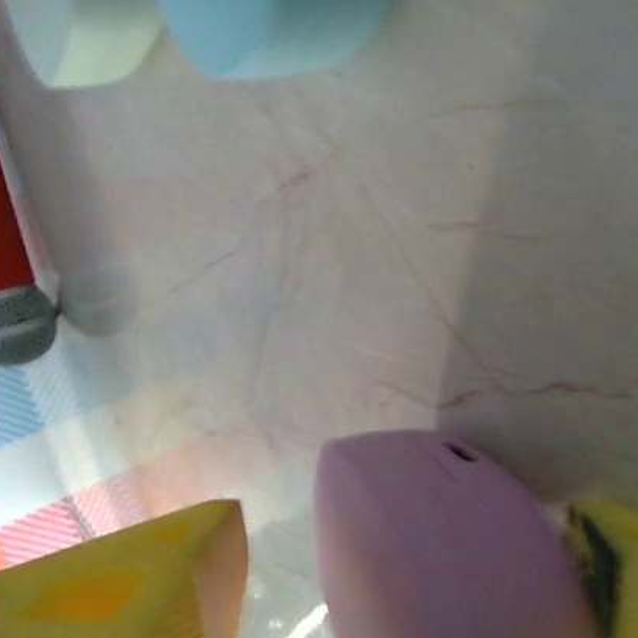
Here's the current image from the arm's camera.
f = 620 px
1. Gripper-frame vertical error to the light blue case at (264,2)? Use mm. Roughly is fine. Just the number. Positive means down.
-72
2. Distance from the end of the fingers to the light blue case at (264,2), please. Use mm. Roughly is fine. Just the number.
76
